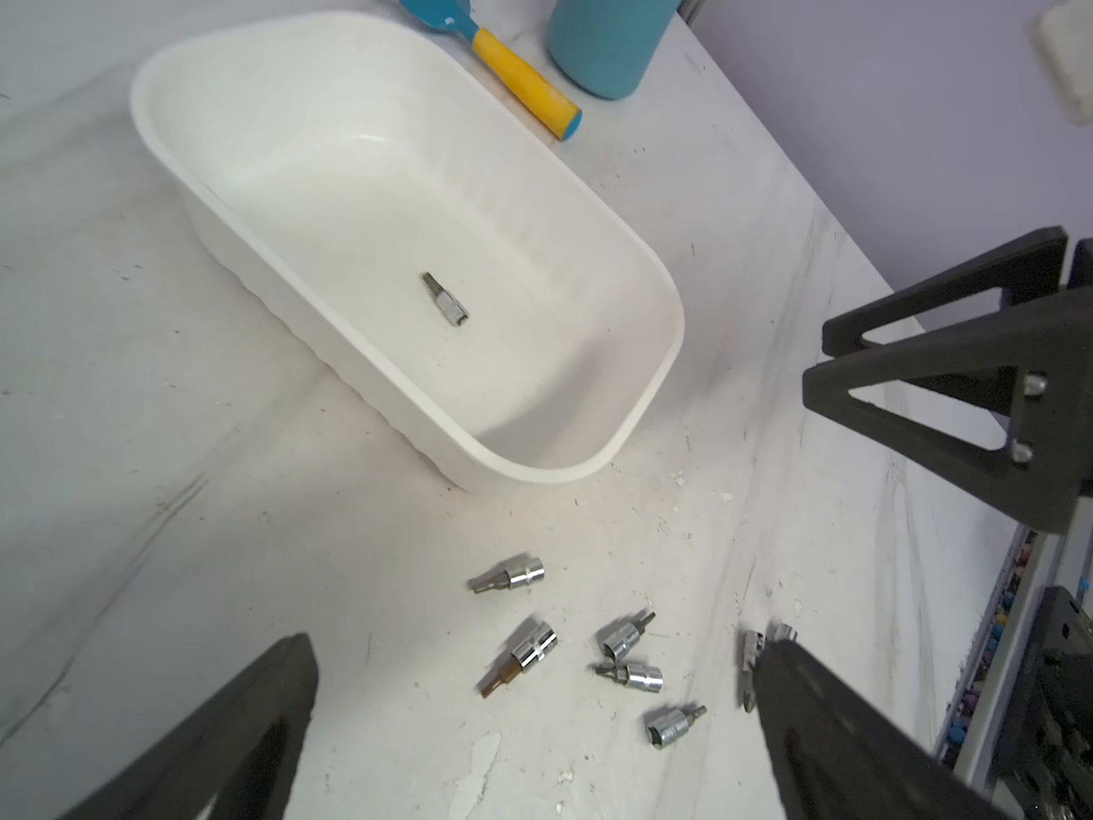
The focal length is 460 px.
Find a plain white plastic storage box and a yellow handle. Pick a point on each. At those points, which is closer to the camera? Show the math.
Plain white plastic storage box: pixel (358, 172), depth ≈ 28.2 cm
Yellow handle: pixel (546, 100), depth ≈ 36.8 cm
Compare the depths: 28.2 < 36.8
Closer: plain white plastic storage box
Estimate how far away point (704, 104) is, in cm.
52.8
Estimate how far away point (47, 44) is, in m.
0.240
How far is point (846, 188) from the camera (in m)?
0.600
